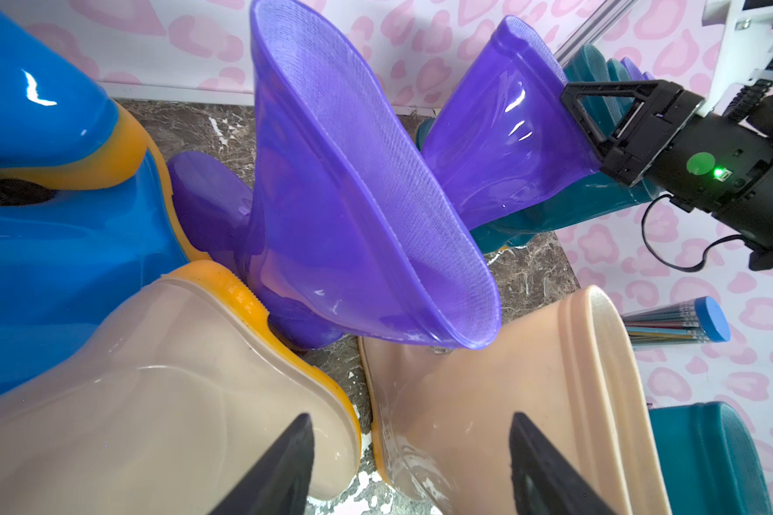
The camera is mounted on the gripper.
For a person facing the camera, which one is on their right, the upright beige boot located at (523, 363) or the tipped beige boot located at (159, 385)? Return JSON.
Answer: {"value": "the tipped beige boot"}
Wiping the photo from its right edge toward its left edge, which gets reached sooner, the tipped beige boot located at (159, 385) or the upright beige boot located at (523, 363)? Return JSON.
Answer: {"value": "the upright beige boot"}
